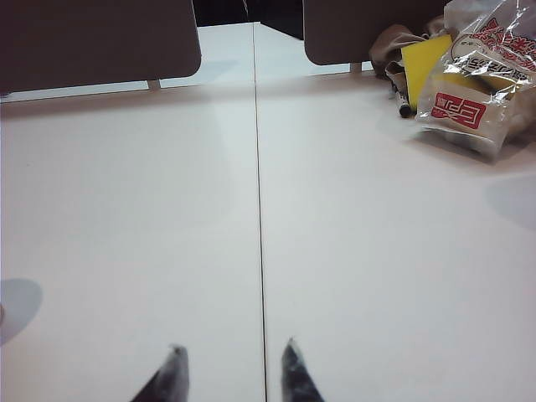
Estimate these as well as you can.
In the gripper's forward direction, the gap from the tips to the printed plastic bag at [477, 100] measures 35.9 cm.
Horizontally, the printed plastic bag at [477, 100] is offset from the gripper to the right.
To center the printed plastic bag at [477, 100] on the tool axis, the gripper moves 22.7 cm right and 4.5 cm down.
